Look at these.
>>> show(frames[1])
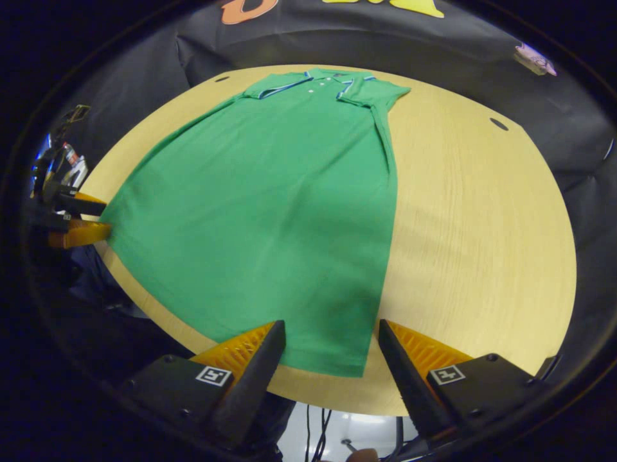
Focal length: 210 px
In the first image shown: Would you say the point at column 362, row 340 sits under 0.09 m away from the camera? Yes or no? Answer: No.
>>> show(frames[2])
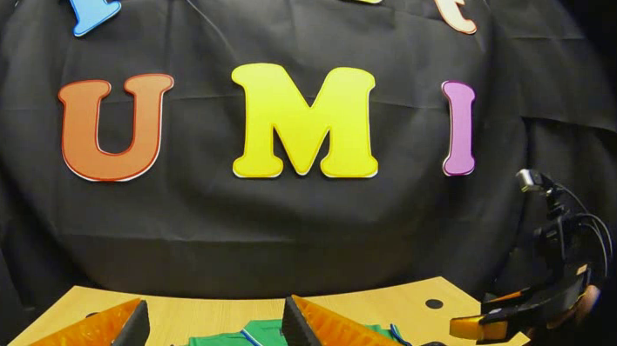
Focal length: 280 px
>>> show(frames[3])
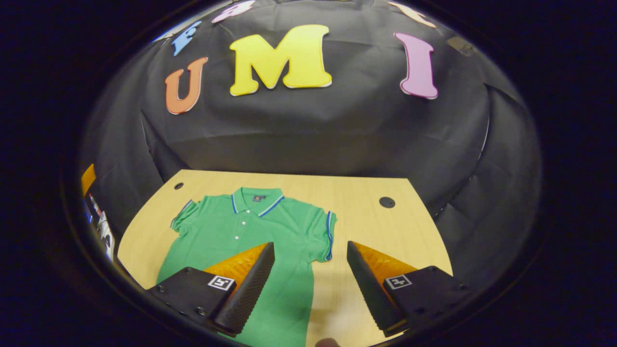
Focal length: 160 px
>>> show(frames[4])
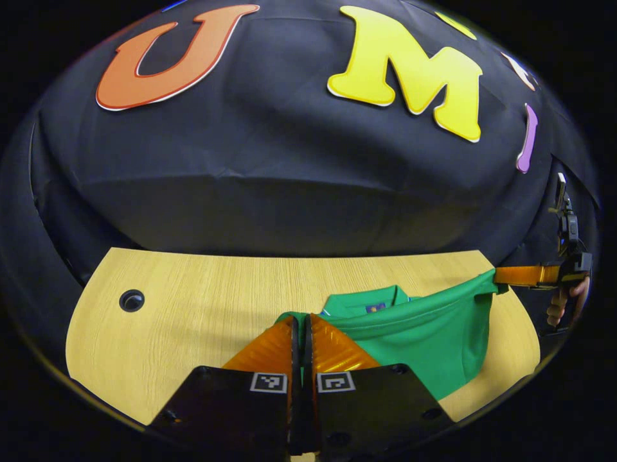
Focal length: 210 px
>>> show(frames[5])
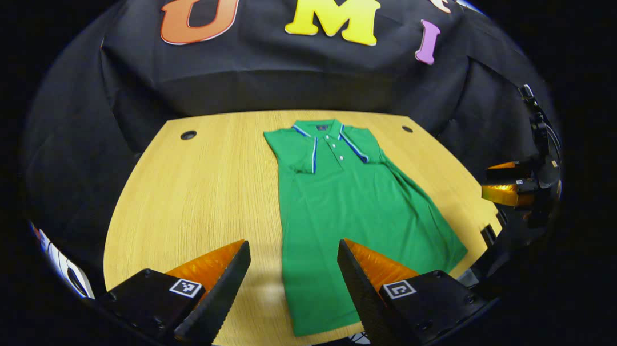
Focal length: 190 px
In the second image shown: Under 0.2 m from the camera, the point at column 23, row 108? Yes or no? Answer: No.
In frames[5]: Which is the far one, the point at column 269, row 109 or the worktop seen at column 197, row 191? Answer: The point at column 269, row 109.
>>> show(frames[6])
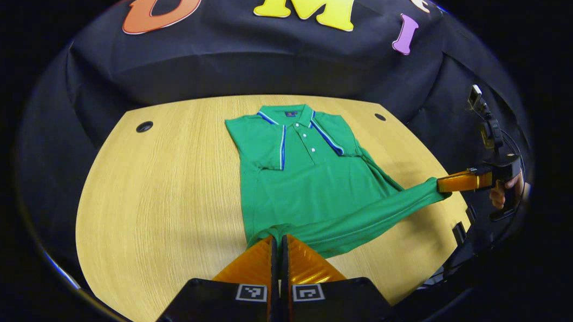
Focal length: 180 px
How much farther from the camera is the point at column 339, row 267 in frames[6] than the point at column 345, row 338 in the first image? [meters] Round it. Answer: 0.07 m.
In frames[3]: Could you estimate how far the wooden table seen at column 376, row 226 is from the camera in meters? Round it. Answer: 0.37 m.
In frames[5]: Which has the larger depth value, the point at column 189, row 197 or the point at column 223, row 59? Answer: The point at column 223, row 59.
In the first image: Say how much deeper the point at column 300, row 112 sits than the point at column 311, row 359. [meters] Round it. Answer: 0.14 m.
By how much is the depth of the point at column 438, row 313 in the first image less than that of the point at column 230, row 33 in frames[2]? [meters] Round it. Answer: 0.45 m.
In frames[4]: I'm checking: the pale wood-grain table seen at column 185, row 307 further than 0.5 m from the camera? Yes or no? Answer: No.
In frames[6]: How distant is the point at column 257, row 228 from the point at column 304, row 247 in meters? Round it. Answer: 0.13 m.
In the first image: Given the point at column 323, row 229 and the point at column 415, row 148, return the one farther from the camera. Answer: The point at column 415, row 148.
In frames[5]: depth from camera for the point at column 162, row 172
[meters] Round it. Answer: 0.33 m.
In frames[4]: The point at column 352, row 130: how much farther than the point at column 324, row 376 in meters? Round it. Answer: 0.21 m.
